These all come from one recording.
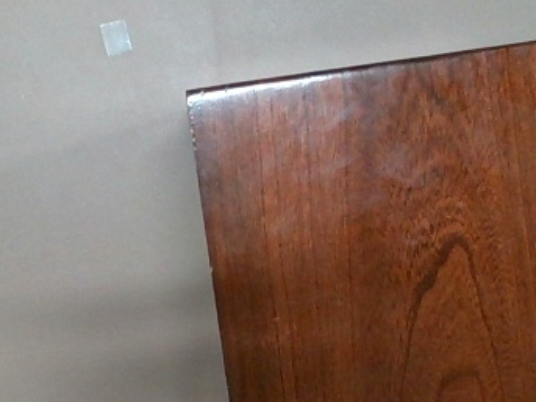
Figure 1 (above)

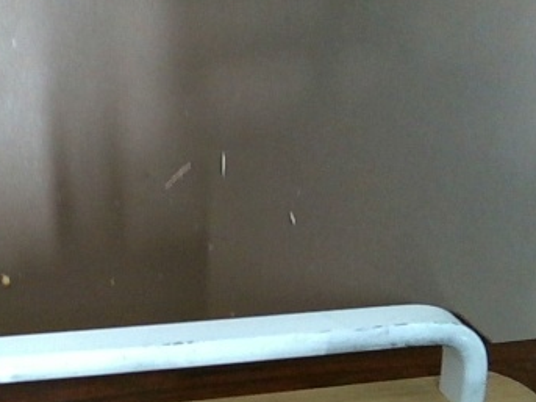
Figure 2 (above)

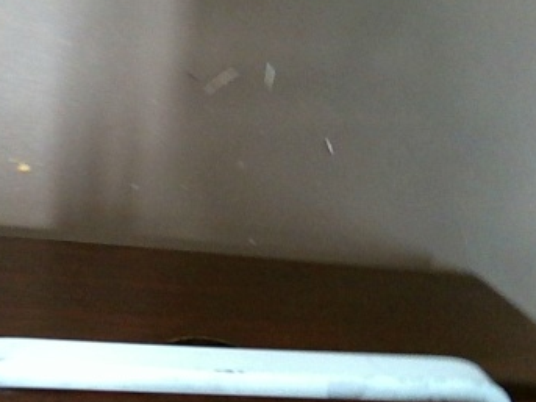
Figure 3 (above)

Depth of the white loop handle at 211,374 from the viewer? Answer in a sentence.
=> Relative to the camera, the white loop handle at 211,374 sits at a depth of 15.5cm.
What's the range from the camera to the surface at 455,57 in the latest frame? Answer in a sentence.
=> Measured from the camera, the surface at 455,57 in the latest frame is 31.2cm away.
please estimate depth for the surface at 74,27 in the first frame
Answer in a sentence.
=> Measured from the camera, the surface at 74,27 in the first frame is 55.3cm away.
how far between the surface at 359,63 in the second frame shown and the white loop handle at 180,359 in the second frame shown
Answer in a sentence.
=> The direct distance between the surface at 359,63 in the second frame shown and the white loop handle at 180,359 in the second frame shown works out to 19.5cm.
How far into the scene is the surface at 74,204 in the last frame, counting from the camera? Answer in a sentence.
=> From the look of it, the surface at 74,204 in the last frame is 28.7cm from the camera.
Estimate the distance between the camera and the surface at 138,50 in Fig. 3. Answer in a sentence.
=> The camera sees the surface at 138,50 in Fig. 3 at a depth of 27.2cm.
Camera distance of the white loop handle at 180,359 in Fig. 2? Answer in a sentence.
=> Relative to the camera, the white loop handle at 180,359 in Fig. 2 sits at a depth of 15.4cm.
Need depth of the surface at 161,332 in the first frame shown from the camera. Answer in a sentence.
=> The distance from the camera to the surface at 161,332 in the first frame shown is 59.0cm.
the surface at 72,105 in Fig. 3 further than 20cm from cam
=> Yes
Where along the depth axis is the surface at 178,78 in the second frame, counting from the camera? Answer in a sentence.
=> The z-distance from the camera to the surface at 178,78 in the second frame is 28.2cm.
